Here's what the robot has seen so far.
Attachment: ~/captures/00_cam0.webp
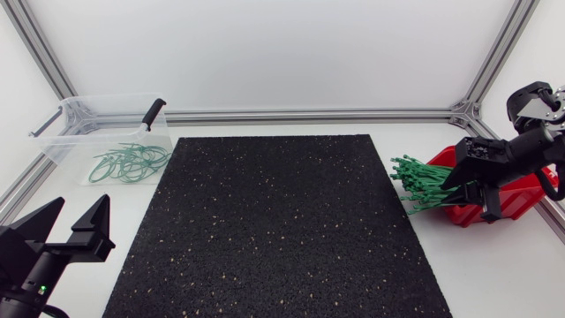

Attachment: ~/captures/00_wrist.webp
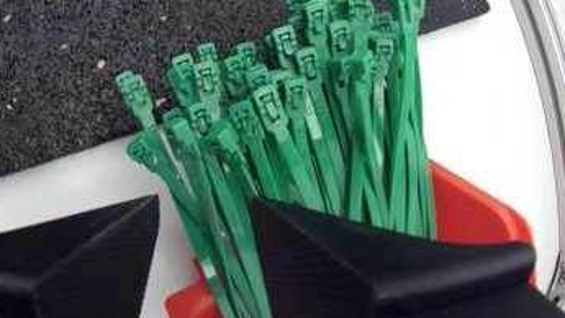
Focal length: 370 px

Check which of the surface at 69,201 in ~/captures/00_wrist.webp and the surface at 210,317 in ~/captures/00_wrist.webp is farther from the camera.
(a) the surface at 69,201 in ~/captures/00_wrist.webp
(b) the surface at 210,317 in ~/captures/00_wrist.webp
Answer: (a)
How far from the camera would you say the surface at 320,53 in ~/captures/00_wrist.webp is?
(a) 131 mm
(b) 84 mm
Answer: (a)
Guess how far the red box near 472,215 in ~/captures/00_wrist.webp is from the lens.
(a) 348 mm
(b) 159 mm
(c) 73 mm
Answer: (b)
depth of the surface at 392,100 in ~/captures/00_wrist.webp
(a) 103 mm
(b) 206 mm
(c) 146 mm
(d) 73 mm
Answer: (c)
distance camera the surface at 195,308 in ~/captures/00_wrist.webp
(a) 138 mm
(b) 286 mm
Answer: (a)
